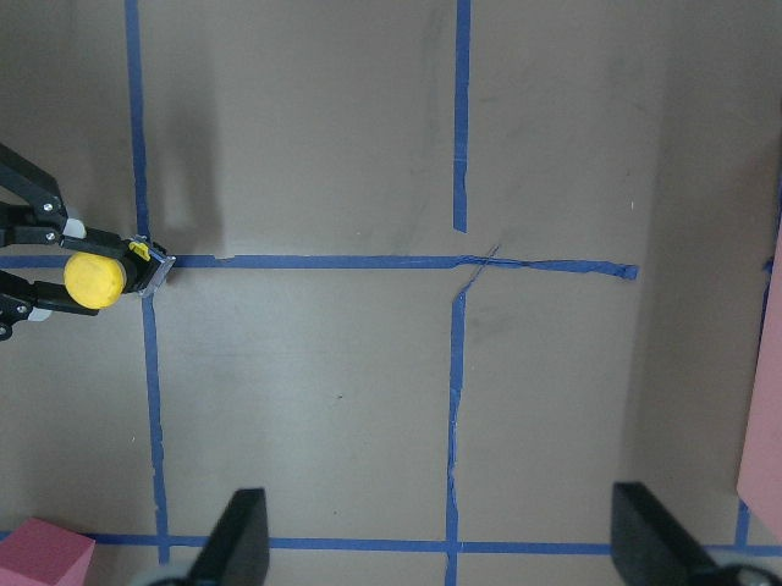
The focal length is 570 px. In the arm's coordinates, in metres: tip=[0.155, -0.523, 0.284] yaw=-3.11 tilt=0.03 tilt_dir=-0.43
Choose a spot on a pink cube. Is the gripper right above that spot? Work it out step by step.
Pink cube: pixel (42, 554)
Where the gripper would land: (421, 336)
Error right in the picture ~ -0.299 m
Error up in the picture ~ -0.163 m
Picture right, in the arm's axes = (cos(yaw), sin(yaw)) = (cos(-3.11), sin(-3.11)) = (-1.000, -0.032)
Picture up, in the arm's axes = (-sin(yaw), cos(yaw)) = (0.032, -1.000)
Move = error right * picture right + error up * picture up = -0.299 * (-1.000, -0.032) + (-0.163) * (0.032, -1.000) = (0.294, 0.173) m
Target = tip + move = (0.155, -0.523) + (0.294, 0.173) = (0.449, -0.350) m
Length of the move = sqrt(0.294**2 + 0.173**2) = 0.341 m
Lined up (within 0.02 m)? 0.341 >= 0.02, so no
